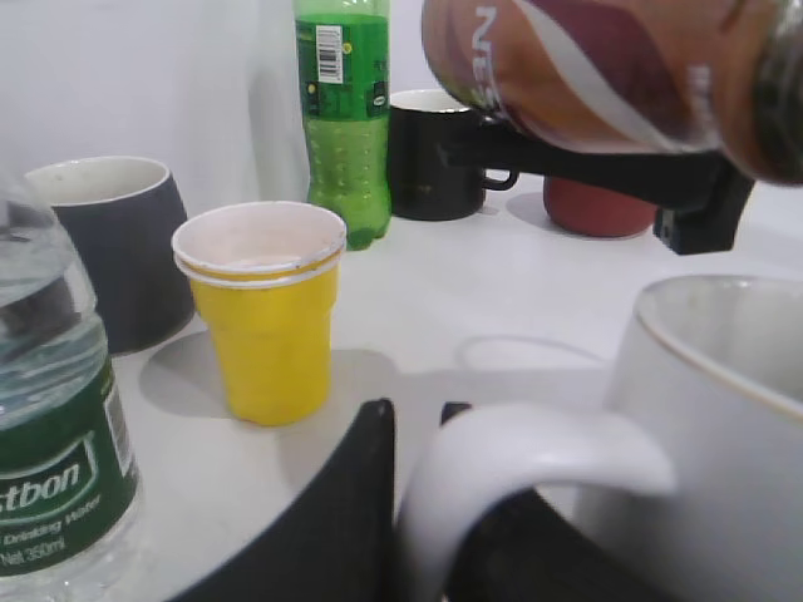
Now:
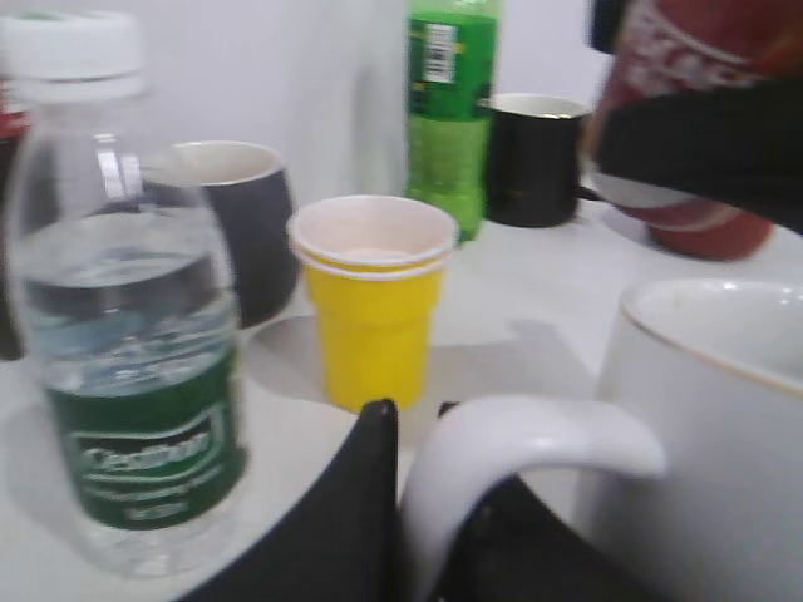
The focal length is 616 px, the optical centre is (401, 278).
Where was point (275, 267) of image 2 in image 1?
[170, 282]
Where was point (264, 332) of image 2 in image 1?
[162, 353]
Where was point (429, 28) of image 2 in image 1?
[319, 29]
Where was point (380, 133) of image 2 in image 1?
[282, 136]
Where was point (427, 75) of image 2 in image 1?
[319, 77]
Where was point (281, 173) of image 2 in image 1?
[168, 186]
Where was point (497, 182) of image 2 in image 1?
[402, 179]
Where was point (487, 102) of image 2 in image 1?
[384, 100]
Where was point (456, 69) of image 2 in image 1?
[347, 69]
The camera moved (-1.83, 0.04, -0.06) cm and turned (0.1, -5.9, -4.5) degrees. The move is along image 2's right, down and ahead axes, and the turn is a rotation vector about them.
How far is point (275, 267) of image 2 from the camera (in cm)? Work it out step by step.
Same point in image 1: (170, 282)
Lens distortion: small
Without the rotation = (170, 282) rotated by (-0.1, 5.9, 4.5) degrees = (240, 268)
Parallax in x = 240 - 275 = -35 px
Pixels from centre = 240 - 401 = -161 px
Depth = (focal length * move right - pixels from centre * move ahead) / parallax = (616 * (-1.83) - (-161) * (-0.06)) / (-35) = (-1127.28 - 9.66) / (-35) = -1136.94 / (-35) = 32.5 cm
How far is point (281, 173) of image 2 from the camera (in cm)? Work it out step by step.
Same point in image 1: (168, 186)
Lens distortion: small
Without the rotation = (168, 186) rotated by (-0.1, 5.9, 4.5) degrees = (246, 175)
Parallax in x = 246 - 281 = -35 px
Pixels from centre = 246 - 401 = -155 px
Depth = (focal length * move right - pixels from centre * move ahead) / parallax = (616 * (-1.83) - (-155) * (-0.06)) / (-35) = (-1127.28 - 9.3) / (-35) = -1136.58 / (-35) = 32.5 cm
